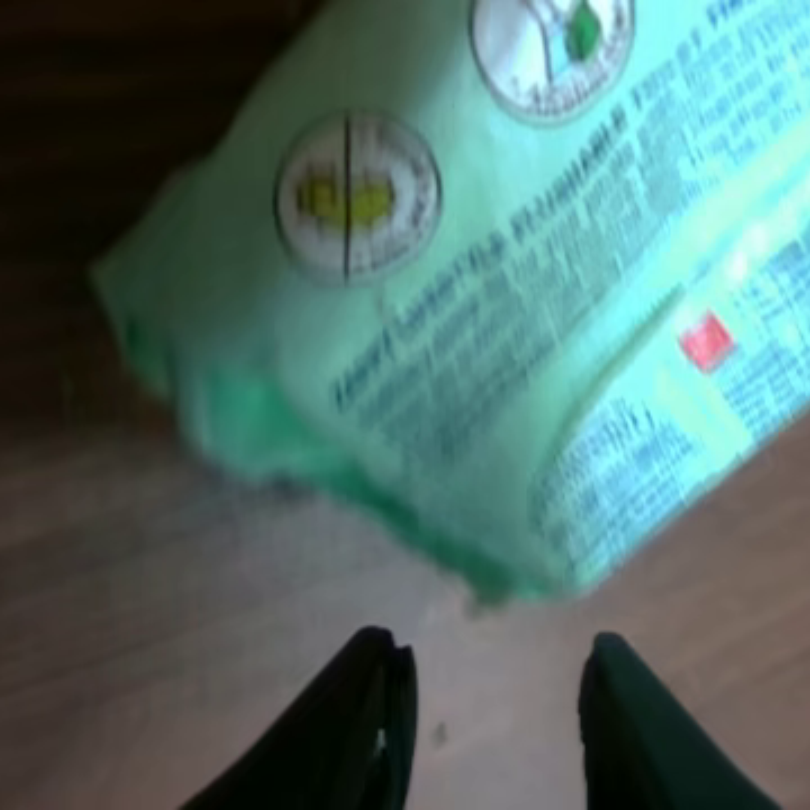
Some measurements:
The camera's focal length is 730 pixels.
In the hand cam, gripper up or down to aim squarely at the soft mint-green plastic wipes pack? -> Up from the camera's view.
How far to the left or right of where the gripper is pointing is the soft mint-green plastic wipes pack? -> It comes to 0.3 inches right.
